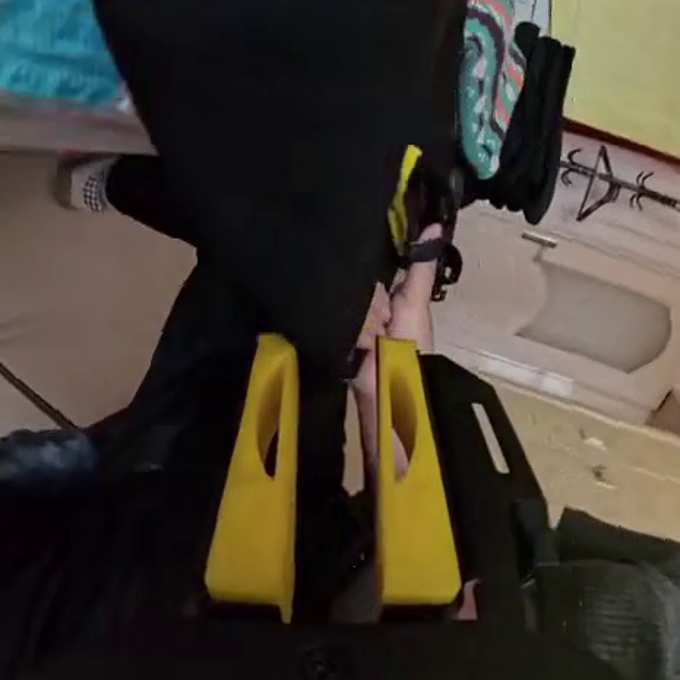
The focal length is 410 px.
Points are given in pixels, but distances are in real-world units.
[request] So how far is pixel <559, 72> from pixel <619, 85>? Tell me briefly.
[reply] Straight line: 1.70 meters.
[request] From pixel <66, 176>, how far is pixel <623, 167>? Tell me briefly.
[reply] Straight line: 2.82 meters.
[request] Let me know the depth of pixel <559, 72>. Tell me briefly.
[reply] Roughly 0.77 meters.
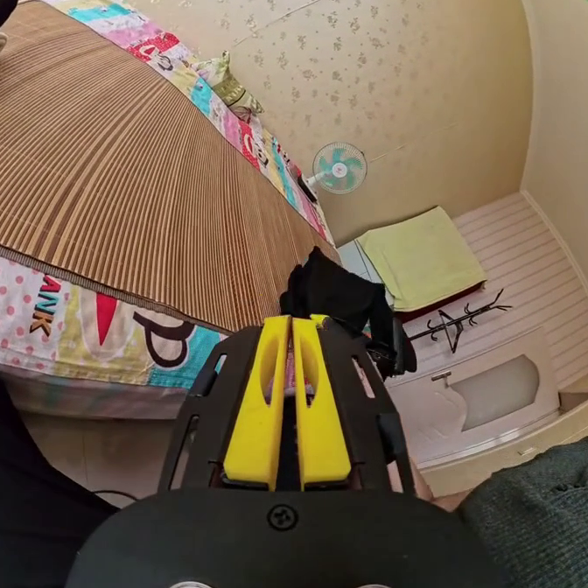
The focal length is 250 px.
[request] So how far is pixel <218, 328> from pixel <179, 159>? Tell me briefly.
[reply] Straight line: 0.50 meters.
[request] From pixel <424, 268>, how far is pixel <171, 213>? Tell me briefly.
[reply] Straight line: 2.72 meters.
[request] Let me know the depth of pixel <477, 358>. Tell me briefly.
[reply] Roughly 2.13 meters.
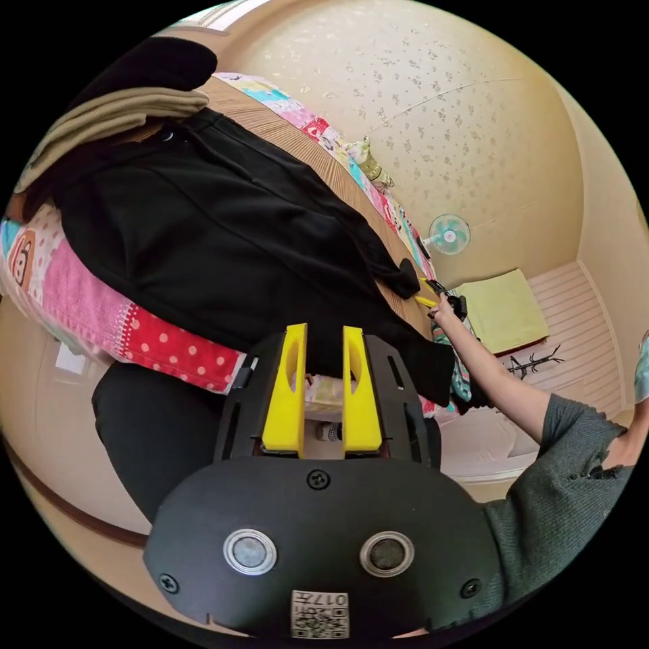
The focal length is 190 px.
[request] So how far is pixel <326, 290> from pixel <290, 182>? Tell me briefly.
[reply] Straight line: 0.27 meters.
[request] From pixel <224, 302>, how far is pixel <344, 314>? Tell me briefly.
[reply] Straight line: 0.22 meters.
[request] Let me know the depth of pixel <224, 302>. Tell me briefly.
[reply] Roughly 0.19 meters.
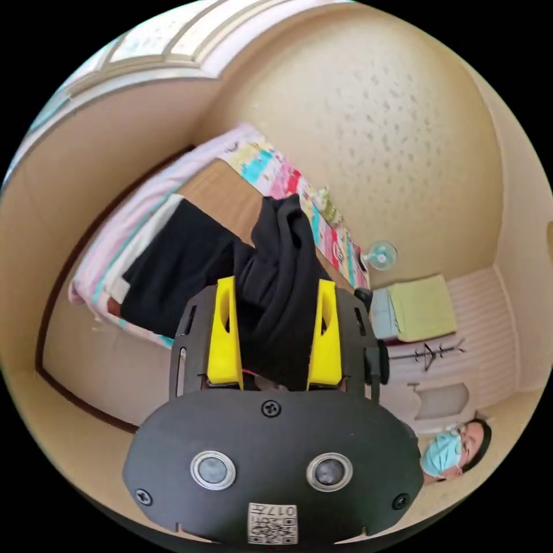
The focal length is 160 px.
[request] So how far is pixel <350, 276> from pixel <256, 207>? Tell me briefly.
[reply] Straight line: 1.32 meters.
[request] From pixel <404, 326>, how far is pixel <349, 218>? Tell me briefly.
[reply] Straight line: 2.11 meters.
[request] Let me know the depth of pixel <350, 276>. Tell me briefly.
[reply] Roughly 1.78 meters.
